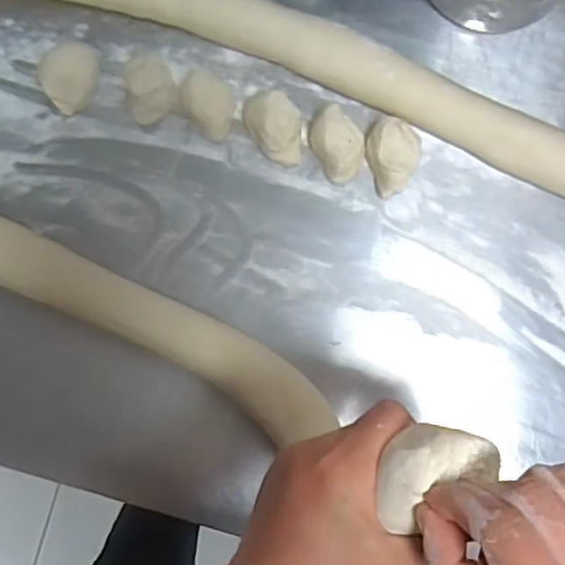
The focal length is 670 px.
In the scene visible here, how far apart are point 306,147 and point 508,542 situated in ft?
1.25

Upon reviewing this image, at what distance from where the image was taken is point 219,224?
54.9 centimetres

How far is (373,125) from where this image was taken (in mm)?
541

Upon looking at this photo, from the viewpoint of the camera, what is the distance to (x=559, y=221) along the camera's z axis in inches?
21.41

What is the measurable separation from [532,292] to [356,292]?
14.7 centimetres

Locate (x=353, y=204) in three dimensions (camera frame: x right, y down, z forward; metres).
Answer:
(0.059, -0.064, 0.552)

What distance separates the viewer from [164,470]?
0.54m

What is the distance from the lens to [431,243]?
1.784 feet

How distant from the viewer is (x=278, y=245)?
551 mm

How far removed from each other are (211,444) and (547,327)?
290 millimetres

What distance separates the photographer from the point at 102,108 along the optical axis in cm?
56.0

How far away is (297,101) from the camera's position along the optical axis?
56.0 cm

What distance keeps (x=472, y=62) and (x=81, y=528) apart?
3.756 feet

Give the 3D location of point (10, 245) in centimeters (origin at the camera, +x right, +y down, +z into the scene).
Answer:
(-20.3, -2.7, 53.0)

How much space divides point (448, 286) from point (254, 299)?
0.16m

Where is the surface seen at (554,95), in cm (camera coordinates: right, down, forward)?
(23.4, -16.0, 56.1)

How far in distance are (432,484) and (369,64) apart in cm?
35.8

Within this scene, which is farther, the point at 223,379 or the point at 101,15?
the point at 101,15

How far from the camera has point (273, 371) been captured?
504mm

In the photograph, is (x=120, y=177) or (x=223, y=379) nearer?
(x=223, y=379)
